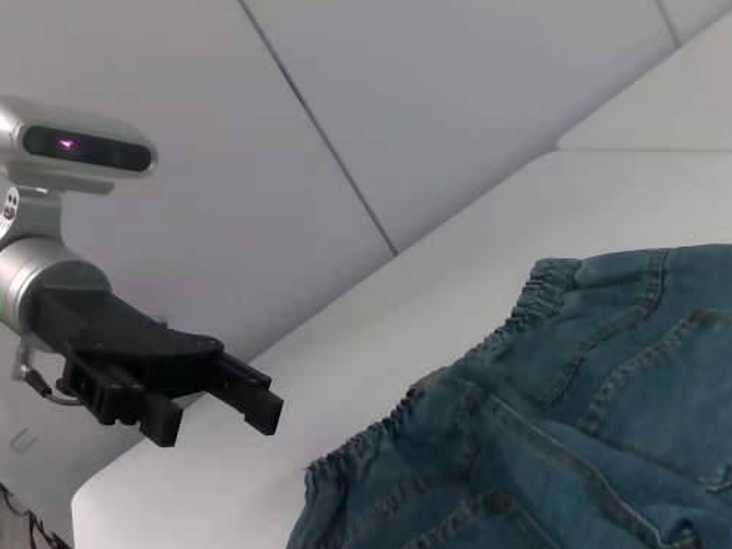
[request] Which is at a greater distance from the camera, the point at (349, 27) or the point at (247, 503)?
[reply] the point at (349, 27)
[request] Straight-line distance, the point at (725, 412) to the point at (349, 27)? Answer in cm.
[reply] about 56.5 centimetres
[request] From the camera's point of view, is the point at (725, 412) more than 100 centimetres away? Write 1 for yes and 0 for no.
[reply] 0
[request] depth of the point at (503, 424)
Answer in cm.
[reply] about 48.0 centimetres
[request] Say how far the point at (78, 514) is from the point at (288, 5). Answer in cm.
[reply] about 50.0 centimetres
